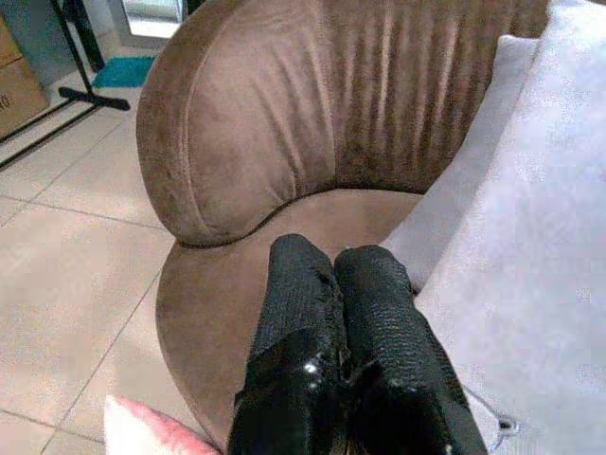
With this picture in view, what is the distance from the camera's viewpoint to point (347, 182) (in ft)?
2.342

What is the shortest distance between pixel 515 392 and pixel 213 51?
50.9 centimetres

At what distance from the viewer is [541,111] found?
0.307 meters

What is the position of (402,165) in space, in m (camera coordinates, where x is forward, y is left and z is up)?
(0.671, -0.171, 0.100)

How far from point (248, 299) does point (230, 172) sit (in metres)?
0.179

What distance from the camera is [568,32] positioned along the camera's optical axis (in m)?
0.309

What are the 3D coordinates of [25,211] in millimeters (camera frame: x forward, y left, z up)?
(1202, 877, 34)

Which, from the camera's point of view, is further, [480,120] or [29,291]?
[29,291]

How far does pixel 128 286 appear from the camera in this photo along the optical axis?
1016 millimetres

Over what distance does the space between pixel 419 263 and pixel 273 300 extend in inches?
17.52

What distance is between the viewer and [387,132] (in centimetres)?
64.4

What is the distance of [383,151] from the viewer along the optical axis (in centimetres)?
66.1

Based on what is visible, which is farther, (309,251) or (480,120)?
(480,120)

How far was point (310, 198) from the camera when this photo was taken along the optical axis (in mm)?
702

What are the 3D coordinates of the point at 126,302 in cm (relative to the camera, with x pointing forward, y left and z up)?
(98.2, 45.6, -20.5)

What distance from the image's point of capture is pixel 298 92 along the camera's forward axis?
0.595 m

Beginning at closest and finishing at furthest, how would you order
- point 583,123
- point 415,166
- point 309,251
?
point 309,251 → point 583,123 → point 415,166

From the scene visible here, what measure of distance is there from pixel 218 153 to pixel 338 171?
244 mm

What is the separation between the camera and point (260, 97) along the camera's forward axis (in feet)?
1.834

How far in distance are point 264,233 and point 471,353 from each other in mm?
382

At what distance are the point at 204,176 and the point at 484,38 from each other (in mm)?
461

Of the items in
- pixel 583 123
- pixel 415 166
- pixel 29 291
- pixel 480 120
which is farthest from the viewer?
pixel 29 291
